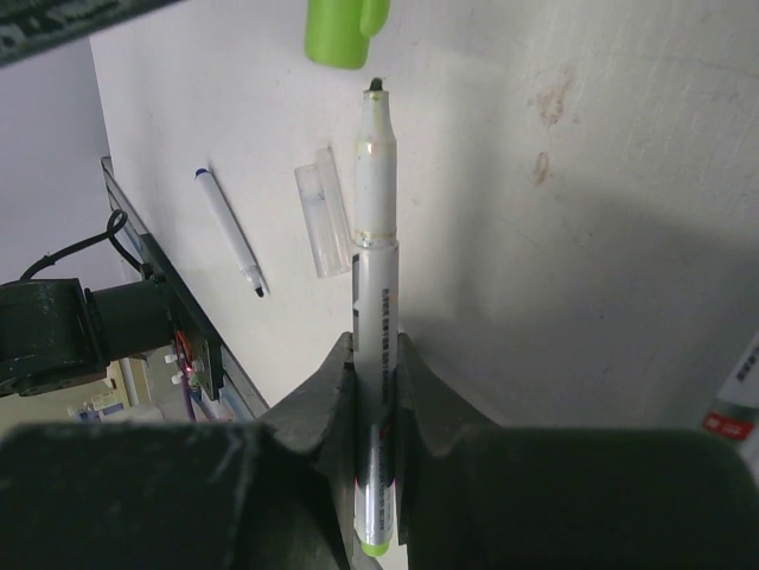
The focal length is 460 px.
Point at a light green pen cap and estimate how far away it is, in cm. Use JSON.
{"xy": [340, 26], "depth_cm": 7.5}
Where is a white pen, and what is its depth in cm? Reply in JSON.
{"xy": [233, 232], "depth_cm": 24.4}
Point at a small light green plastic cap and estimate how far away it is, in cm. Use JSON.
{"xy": [377, 552], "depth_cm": 12.7}
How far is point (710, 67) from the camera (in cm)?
7.0
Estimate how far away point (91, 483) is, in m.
0.032
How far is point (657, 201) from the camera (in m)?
0.081
